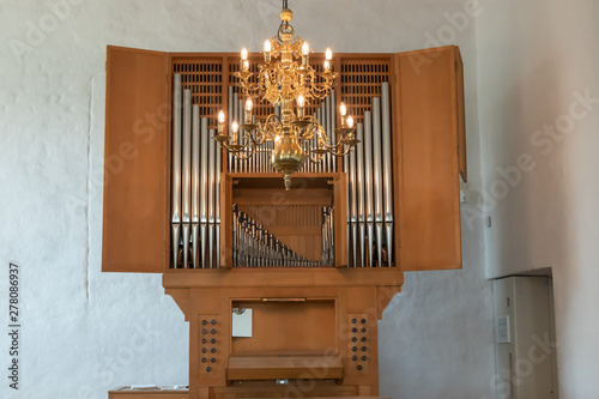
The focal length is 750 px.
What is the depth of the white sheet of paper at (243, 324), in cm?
763.7
